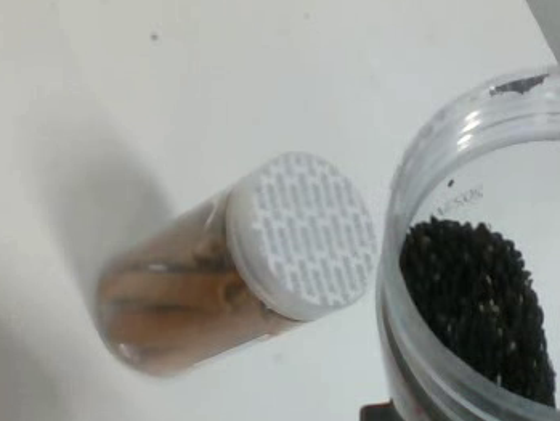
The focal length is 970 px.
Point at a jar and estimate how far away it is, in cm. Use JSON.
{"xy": [275, 254], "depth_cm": 35.2}
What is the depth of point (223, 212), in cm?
36.3
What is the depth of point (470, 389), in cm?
14.7
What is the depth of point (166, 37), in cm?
49.6
